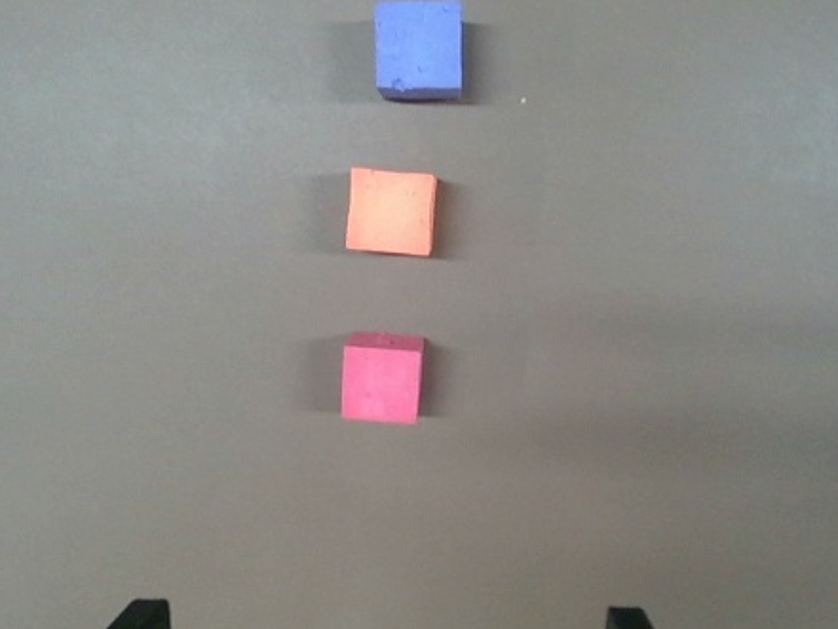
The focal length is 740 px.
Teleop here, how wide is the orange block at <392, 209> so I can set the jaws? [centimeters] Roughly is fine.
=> 7 centimeters.
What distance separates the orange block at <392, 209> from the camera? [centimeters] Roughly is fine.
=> 55 centimeters.
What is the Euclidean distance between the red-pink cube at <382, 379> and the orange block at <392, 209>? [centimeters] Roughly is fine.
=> 13 centimeters.
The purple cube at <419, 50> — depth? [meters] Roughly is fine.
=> 0.52 meters.
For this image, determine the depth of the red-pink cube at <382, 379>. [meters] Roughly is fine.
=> 0.58 meters.
